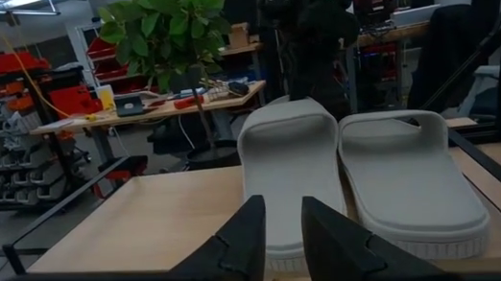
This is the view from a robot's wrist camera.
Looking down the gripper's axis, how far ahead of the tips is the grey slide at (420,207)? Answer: 88 mm.
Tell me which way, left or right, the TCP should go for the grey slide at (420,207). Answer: Right.
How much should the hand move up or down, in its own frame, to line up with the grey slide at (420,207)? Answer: 46 mm down.
